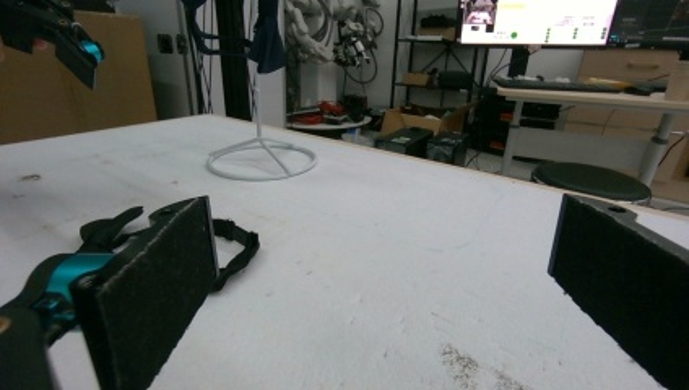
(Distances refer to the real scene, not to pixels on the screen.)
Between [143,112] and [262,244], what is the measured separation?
6.789 ft

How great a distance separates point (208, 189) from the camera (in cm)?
36.6

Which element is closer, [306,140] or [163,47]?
[306,140]

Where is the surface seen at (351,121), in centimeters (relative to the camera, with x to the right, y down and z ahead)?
(6.4, -65.9, 318.6)

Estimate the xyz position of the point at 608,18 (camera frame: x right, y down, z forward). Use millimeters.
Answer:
(1046, -696, 1390)

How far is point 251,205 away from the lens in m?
0.333

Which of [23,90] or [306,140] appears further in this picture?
[23,90]

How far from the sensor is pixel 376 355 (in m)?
0.178

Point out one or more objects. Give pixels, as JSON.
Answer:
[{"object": "strap", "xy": [234, 242]}]

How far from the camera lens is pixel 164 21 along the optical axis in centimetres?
212.0

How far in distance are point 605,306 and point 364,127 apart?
11.020 ft

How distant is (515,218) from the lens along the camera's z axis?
32.3 centimetres

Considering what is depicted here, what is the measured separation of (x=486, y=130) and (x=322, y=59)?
142.6 cm

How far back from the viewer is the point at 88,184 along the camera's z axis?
0.369 m

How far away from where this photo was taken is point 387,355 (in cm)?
17.8

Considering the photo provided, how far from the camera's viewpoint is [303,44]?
9.314ft

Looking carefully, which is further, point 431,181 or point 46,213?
point 431,181

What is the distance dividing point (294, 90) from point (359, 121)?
0.653 meters
